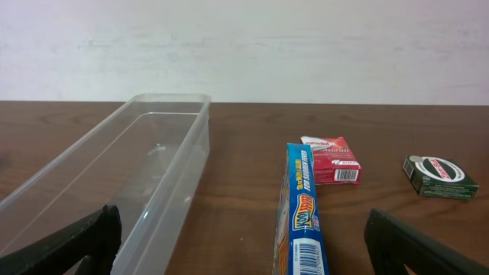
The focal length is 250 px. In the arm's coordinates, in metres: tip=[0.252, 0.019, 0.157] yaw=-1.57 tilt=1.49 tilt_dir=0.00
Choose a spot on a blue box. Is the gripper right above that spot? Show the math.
Blue box: pixel (301, 214)
Spot straight below the gripper: below the image
Offset right in the image ~ 0.037 m
Offset up in the image ~ 0.060 m
Image right, in the arm's axes = (cos(yaw), sin(yaw)) = (cos(-1.57), sin(-1.57)) = (0.001, -1.000)
Image up, in the arm's axes = (-sin(yaw), cos(yaw)) = (1.000, 0.001)
Move = offset right * image right + offset up * image up = 0.037 * (0.001, -1.000) + 0.060 * (1.000, 0.001) = (0.060, -0.037) m
Goal = tip + move = (0.252, 0.019) + (0.060, -0.037) = (0.312, -0.018) m
Length of the move = sqrt(0.060**2 + (-0.037)**2) = 0.070 m
Lined up (within 0.02 m)? 0.070 >= 0.02, so no
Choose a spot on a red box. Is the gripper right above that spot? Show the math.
Red box: pixel (331, 160)
Spot straight below the gripper: below the image
Offset right in the image ~ 0.115 m
Offset up in the image ~ 0.222 m
Image right, in the arm's axes = (cos(yaw), sin(yaw)) = (cos(-1.57), sin(-1.57)) = (0.001, -1.000)
Image up, in the arm's axes = (-sin(yaw), cos(yaw)) = (1.000, 0.001)
Move = offset right * image right + offset up * image up = 0.115 * (0.001, -1.000) + 0.222 * (1.000, 0.001) = (0.222, -0.115) m
Goal = tip + move = (0.252, 0.019) + (0.222, -0.115) = (0.474, -0.096) m
Length of the move = sqrt(0.222**2 + (-0.115)**2) = 0.250 m
Lined up (within 0.02 m)? 0.250 >= 0.02, so no
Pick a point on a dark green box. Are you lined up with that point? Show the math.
Dark green box: pixel (439, 177)
Spot straight below the gripper: below the image
Offset right in the image ~ 0.249 m
Offset up in the image ~ 0.192 m
Image right, in the arm's axes = (cos(yaw), sin(yaw)) = (cos(-1.57), sin(-1.57)) = (0.001, -1.000)
Image up, in the arm's axes = (-sin(yaw), cos(yaw)) = (1.000, 0.001)
Move = offset right * image right + offset up * image up = 0.249 * (0.001, -1.000) + 0.192 * (1.000, 0.001) = (0.192, -0.249) m
Goal = tip + move = (0.252, 0.019) + (0.192, -0.249) = (0.444, -0.230) m
Length of the move = sqrt(0.192**2 + (-0.249)**2) = 0.314 m
Lined up (within 0.02 m)? 0.314 >= 0.02, so no
